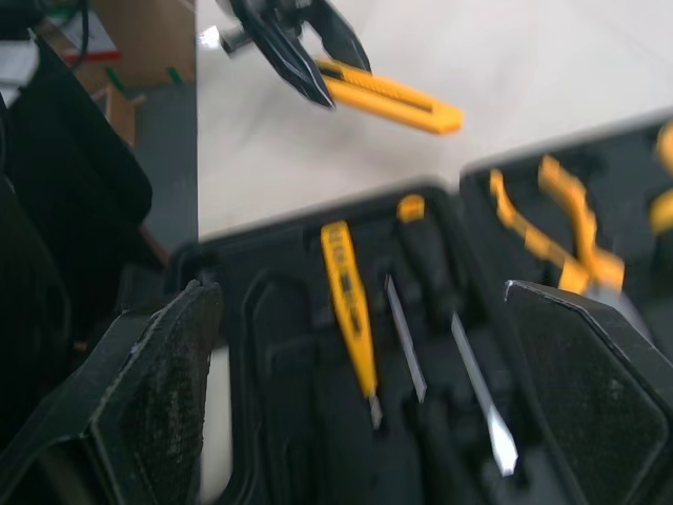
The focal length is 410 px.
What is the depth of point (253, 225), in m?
0.300
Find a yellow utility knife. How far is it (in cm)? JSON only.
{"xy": [355, 88], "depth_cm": 26.6}
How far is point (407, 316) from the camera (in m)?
0.227
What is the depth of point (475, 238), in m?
0.236
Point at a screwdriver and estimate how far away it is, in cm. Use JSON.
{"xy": [349, 297], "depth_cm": 23.0}
